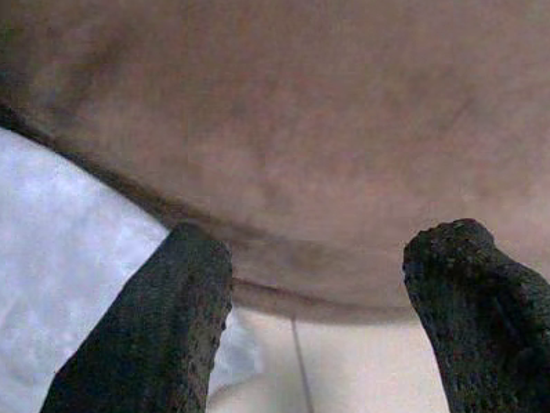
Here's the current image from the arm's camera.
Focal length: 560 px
Which of pixel [166, 279] and the pillow at [2, 247] is the camera farther from? The more distant is the pillow at [2, 247].
How far apart are the pillow at [2, 247] and pixel [365, 147] in real space, point to point? Roughly 22.2 centimetres in a straight line.
What depth would a depth sensor at the camera report for pixel [532, 221]? I'd say 36.6 centimetres.
From the camera, how far is pixel [203, 145]? About 34.2 centimetres from the camera.
